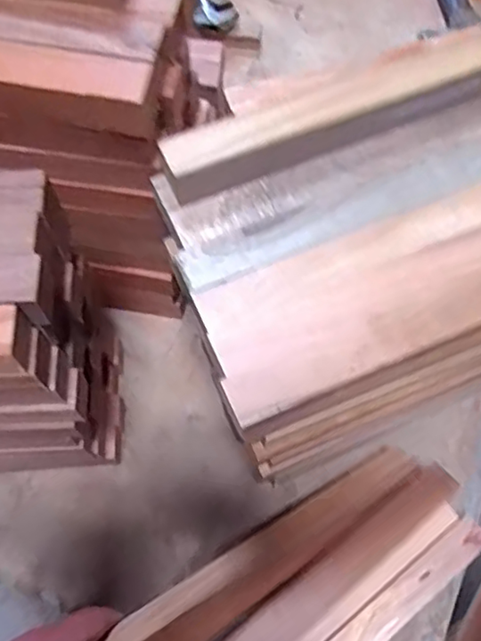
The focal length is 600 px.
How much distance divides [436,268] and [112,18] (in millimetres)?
249

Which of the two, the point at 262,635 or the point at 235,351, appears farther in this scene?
the point at 262,635

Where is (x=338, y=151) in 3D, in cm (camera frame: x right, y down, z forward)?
(6.7, -11.3, 41.6)

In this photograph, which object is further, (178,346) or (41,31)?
(178,346)

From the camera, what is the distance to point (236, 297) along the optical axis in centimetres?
37.2

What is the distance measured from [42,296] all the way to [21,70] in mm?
139

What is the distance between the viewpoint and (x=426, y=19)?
79.2cm

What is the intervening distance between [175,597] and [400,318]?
0.261m

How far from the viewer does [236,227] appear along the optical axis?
0.394 metres

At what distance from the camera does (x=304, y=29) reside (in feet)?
2.584

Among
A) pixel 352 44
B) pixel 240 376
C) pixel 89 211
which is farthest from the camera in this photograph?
pixel 352 44

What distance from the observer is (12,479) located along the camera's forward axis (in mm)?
554

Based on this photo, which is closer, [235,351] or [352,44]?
[235,351]

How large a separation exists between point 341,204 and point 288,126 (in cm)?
6.0

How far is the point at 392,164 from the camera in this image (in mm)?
415

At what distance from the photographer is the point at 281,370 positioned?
0.349 meters

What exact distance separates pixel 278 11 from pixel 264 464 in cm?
59.7

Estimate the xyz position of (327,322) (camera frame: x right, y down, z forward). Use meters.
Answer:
(0.053, 0.002, 0.363)

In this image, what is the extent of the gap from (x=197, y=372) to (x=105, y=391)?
0.095 m

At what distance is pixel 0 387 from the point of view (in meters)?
0.369

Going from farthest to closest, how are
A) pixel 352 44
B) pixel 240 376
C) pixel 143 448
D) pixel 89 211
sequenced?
pixel 352 44
pixel 143 448
pixel 89 211
pixel 240 376

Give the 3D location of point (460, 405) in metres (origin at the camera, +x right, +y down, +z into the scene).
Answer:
(0.214, 0.083, 0.578)

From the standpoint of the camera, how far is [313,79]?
77.0 cm
